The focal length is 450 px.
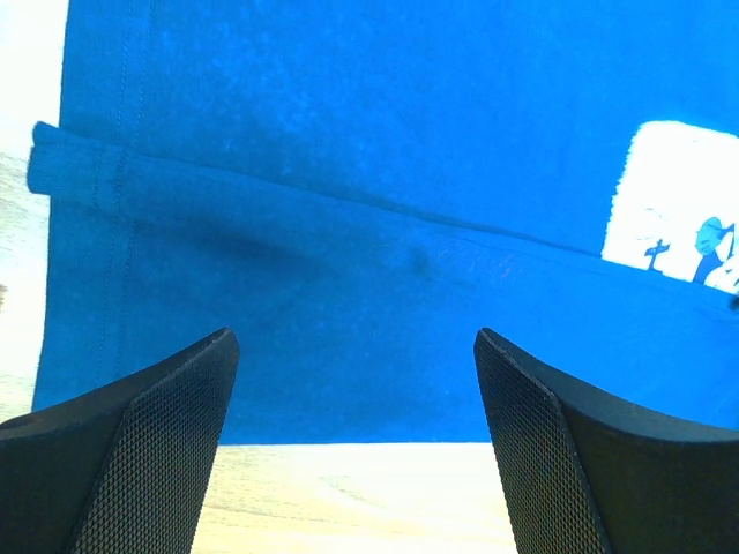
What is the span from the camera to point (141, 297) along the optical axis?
0.598 ft

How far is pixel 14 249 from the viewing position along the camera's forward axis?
0.540 feet

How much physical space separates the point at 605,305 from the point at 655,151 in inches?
3.60

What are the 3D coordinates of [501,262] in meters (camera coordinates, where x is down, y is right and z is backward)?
(-0.010, 0.067, -0.236)

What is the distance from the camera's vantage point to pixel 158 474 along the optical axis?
3.78 inches

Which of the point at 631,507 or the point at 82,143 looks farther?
the point at 82,143

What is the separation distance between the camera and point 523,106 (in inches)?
8.64

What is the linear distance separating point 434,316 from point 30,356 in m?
0.174

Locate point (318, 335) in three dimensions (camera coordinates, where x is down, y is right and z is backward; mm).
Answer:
(25, -25, -211)

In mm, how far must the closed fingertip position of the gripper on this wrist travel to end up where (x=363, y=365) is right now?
77

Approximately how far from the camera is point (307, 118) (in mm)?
188

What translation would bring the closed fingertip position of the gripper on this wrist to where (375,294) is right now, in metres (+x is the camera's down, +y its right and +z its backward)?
(-0.013, 0.008, -0.067)

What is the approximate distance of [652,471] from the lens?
55 millimetres

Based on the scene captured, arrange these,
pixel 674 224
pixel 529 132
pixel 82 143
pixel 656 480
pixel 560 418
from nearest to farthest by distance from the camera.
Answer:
pixel 656 480 < pixel 560 418 < pixel 82 143 < pixel 529 132 < pixel 674 224

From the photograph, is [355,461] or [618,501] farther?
[355,461]

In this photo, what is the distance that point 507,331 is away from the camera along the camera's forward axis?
248 millimetres

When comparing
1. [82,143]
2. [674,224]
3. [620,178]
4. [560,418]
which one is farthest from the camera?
[674,224]

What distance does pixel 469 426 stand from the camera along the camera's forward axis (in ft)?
0.833

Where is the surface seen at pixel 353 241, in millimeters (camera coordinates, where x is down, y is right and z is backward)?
(-19, -8, -207)

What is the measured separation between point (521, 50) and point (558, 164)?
0.059 m

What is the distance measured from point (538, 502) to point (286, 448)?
151 millimetres

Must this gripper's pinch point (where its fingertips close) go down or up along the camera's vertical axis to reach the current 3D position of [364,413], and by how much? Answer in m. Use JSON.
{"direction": "down", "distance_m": 0.048}

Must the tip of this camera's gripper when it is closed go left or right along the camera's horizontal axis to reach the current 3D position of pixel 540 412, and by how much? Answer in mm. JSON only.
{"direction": "right", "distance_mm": 41}

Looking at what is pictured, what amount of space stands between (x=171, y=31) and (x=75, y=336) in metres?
0.122

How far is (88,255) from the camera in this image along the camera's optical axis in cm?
17.2

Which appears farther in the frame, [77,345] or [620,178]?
[620,178]

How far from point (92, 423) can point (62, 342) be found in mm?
126
